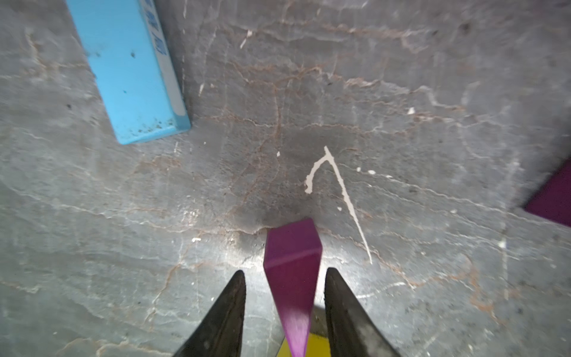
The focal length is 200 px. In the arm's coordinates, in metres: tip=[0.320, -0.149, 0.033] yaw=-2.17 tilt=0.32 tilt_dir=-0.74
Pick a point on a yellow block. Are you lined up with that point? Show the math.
Yellow block: pixel (318, 344)
Where the gripper would land: (285, 283)
Error right in the picture ≈ 0.020 m
Error up in the picture ≈ -0.049 m
Picture right, in the arm's axes = (cos(yaw), sin(yaw)) = (cos(-2.17), sin(-2.17)) = (-0.564, -0.826)
Picture up, in the arm's axes = (-sin(yaw), cos(yaw)) = (0.826, -0.564)
Move = error right × picture right + error up × picture up = 0.020 × (-0.564, -0.826) + (-0.049) × (0.826, -0.564) = (-0.052, 0.011) m
New position = tip + move = (0.320, -0.149) + (-0.052, 0.011) = (0.268, -0.138) m
Length of the move = √((-0.052)² + 0.011²) = 0.053 m
Lined up (within 0.02 m)? 0.053 ≥ 0.02, so no
